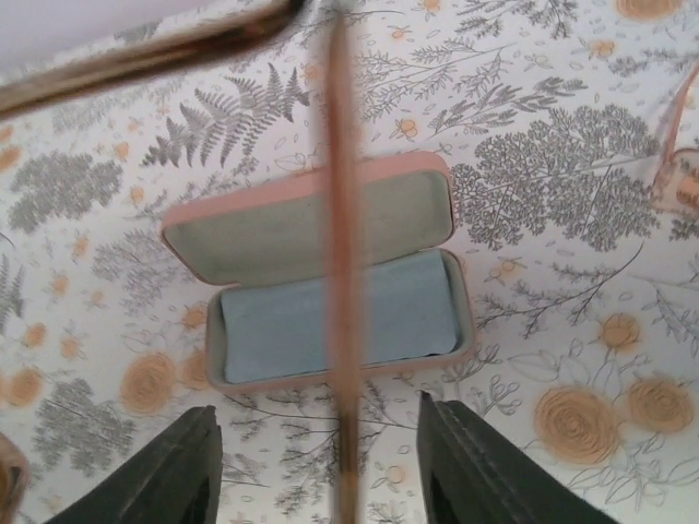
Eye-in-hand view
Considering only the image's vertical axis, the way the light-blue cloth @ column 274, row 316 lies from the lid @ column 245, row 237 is down.
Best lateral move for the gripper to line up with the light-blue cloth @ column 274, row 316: left.
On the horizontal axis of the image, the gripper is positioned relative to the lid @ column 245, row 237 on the right.
